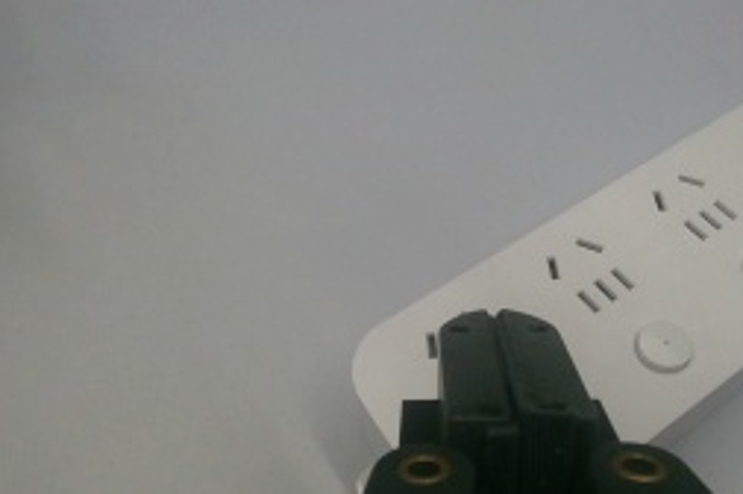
(1) If arms enter from the left and right edges of the photo and the nearer arm always does the grasp, should the right arm take the white power strip?
Solution: yes
(2) Relative to the round button seen at (662, 345), is steering to the left a move away from or toward it?
Solution: away from
(3) Is a rightward sweep from the image centre the one that risks meeting the white power strip?
Solution: yes
